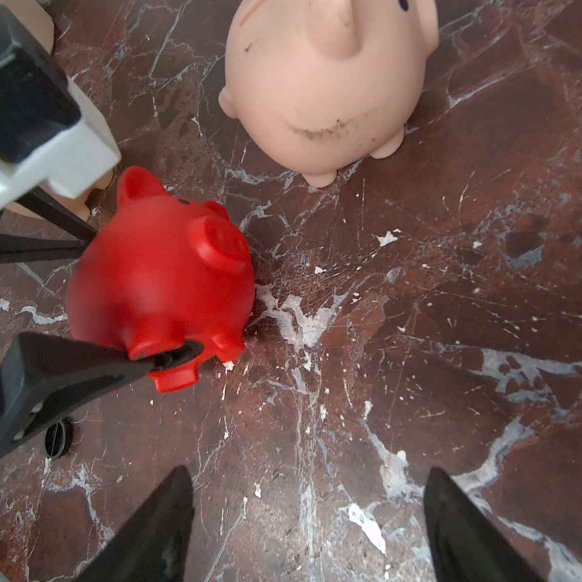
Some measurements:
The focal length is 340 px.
Query: Right or left: which way to slide the gripper toward the peach piggy bank at pixel column 331, row 41?
Result: right
Query: What's the approach distance from the fingertips to the peach piggy bank at pixel column 331, row 41? (Unit: millimeters) No need to be exact.
Result: approximately 117 mm
Query: Forward distance along the approach axis, fingertips to the red piggy bank at pixel column 160, row 292? (Unit: millimeters) No need to be exact.
Result: approximately 95 mm
Query: How far must the arm move sideways so the gripper is aligned with the red piggy bank at pixel column 160, row 292? (Unit: millimeters) No need to be exact.
Result: left: 76 mm
